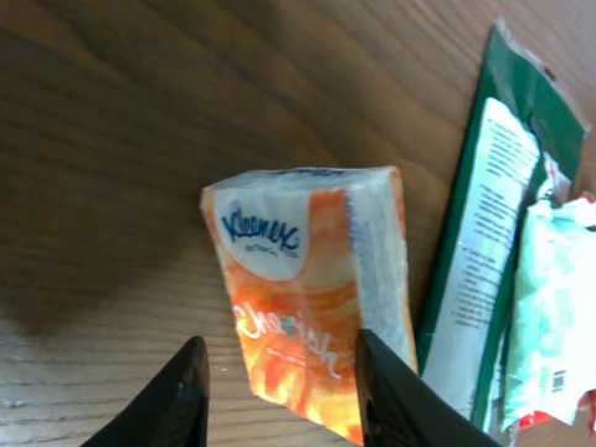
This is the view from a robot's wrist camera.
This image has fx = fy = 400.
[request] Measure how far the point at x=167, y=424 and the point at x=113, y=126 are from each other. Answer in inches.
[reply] 3.1 inches.
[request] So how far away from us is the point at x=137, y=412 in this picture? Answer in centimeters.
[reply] 6.1 centimeters.
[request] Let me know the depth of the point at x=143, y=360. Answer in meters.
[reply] 0.118 meters.
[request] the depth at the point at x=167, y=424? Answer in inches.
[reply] 2.4 inches.
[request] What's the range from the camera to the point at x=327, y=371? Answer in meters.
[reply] 0.109 meters.
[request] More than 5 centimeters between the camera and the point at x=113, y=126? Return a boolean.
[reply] True
